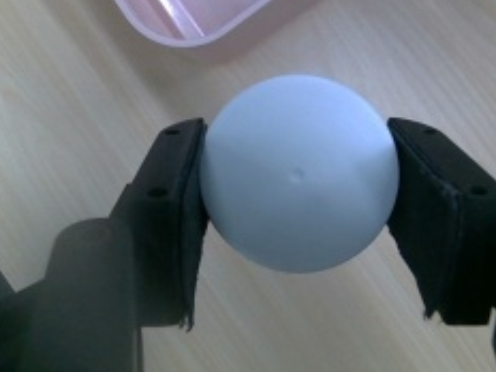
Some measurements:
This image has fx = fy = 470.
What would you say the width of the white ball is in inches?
Approx. 1.5 inches.
